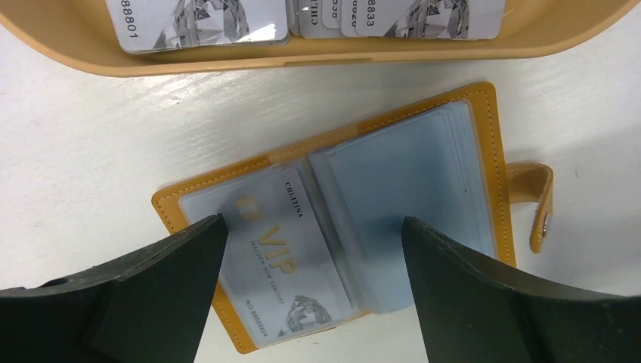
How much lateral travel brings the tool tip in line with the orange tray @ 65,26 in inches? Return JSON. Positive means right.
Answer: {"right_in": -3.0}
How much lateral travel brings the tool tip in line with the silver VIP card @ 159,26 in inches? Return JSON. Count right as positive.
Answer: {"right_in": -1.9}
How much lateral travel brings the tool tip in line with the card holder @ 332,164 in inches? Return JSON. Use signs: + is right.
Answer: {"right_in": 0.3}
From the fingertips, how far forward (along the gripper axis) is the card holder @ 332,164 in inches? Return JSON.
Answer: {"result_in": 0.6}
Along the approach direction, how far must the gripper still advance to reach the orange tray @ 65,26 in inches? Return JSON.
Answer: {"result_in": 0.8}
